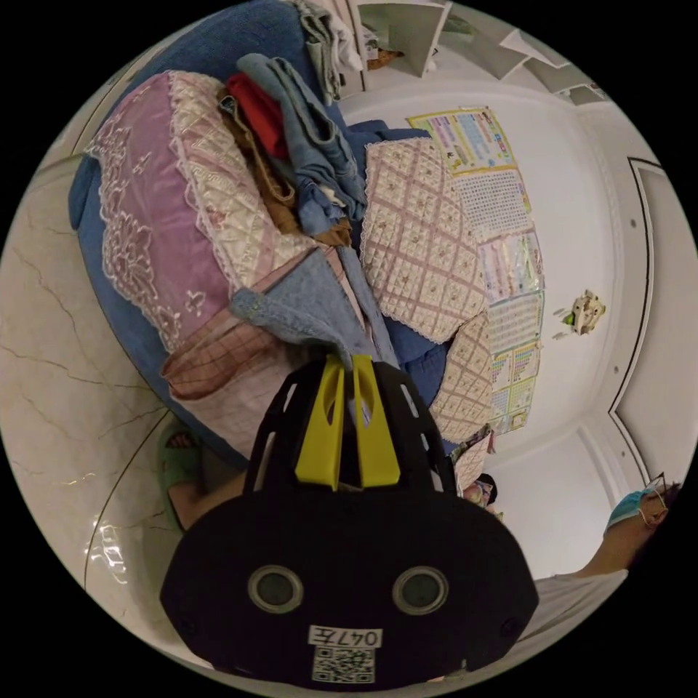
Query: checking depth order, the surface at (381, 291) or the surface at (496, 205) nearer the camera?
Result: The surface at (381, 291).
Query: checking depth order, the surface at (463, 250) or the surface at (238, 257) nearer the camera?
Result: The surface at (238, 257).
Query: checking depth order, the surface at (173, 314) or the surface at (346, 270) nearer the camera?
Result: The surface at (173, 314).
